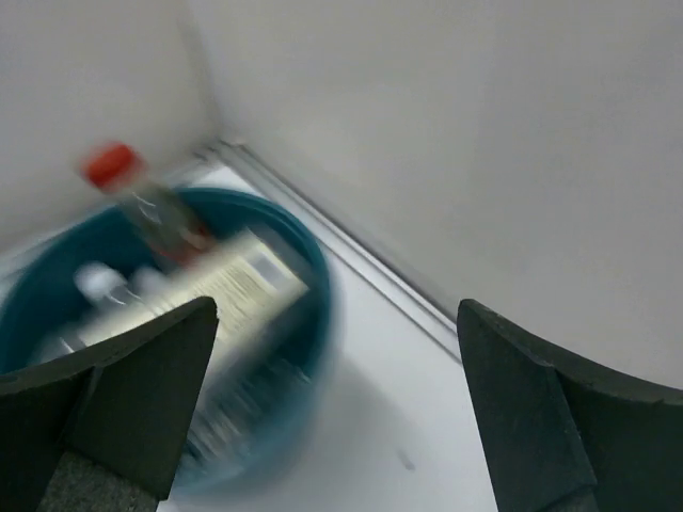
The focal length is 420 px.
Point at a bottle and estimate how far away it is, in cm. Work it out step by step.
Pixel: (167, 223)
Edge pixels: (130, 220), (167, 187)
Apparent span = √((167 − 130)² + (220 − 187)²) = 50 px
Real span ≈ 3.9 cm
Depth = focal length × real span / apparent span = 420 × 3.9 / 50 = 32.8 cm
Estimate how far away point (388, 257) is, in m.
0.652
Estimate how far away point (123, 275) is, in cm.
36.9
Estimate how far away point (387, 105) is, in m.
0.482
